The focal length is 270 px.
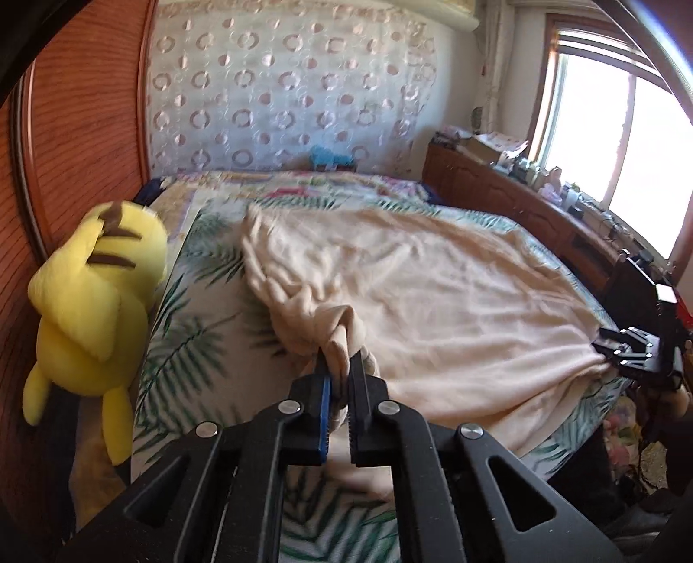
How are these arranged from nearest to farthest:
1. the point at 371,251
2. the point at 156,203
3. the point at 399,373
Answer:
1. the point at 399,373
2. the point at 371,251
3. the point at 156,203

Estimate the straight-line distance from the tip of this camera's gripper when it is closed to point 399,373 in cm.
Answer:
6.5

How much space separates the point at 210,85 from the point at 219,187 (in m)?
1.053

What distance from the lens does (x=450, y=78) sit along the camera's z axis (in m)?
1.574

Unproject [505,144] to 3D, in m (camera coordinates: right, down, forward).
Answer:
(1.225, -1.085, 1.479)

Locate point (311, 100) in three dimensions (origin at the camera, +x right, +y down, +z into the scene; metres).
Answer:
(-0.201, -1.365, 1.553)

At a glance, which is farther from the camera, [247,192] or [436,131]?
[436,131]

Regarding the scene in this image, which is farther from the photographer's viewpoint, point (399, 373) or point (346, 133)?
point (346, 133)

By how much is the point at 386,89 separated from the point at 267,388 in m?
2.167

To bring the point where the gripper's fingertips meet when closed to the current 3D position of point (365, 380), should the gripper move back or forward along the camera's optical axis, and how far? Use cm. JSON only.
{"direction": "back", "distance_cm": 3.4}

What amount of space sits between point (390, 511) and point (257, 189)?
114.7 cm

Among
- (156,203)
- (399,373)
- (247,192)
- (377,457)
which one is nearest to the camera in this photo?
(377,457)

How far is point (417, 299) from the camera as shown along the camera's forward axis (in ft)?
0.811

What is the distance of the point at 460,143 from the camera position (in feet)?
5.625

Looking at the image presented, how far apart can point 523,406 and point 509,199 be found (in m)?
1.650

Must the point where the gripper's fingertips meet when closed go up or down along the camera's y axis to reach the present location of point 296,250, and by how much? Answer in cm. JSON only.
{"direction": "up", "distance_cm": 7.6}

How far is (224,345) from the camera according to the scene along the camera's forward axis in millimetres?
185

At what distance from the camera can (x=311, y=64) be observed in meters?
1.358

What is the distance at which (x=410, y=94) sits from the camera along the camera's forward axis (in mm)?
1629

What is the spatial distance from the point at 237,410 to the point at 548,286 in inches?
15.71

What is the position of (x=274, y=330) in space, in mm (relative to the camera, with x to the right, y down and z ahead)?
(-47, 28, 189)

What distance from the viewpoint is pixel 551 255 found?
1.419ft

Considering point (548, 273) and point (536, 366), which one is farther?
point (548, 273)

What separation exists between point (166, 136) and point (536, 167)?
2.619 meters

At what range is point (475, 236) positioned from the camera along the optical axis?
37.5 centimetres

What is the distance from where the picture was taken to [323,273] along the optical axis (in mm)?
247

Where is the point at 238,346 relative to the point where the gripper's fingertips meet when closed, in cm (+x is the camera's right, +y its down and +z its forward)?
(-7.6, 0.6, 5.7)
